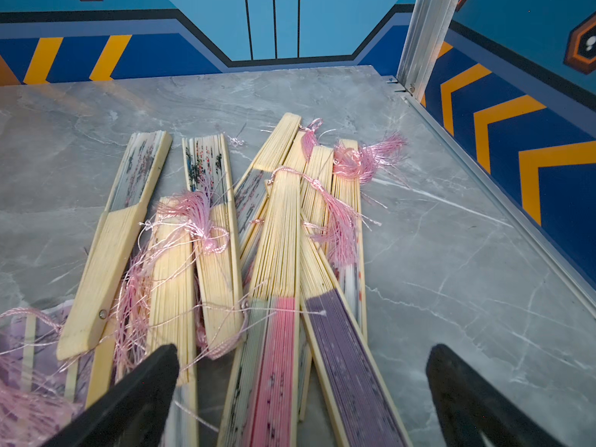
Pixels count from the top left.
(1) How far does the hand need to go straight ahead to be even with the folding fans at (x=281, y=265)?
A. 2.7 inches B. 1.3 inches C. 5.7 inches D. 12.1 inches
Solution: A.
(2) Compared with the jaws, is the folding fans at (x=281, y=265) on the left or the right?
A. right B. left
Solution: B.
